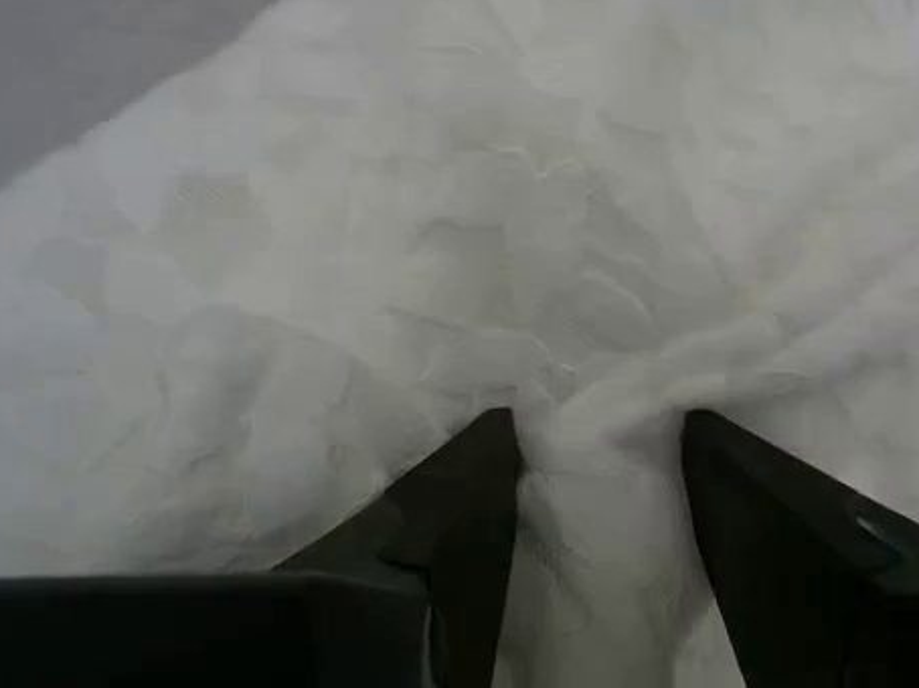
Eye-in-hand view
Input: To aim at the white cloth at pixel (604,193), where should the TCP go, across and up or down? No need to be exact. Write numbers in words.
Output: Two millimetres to the right, then thirty-eight millimetres up
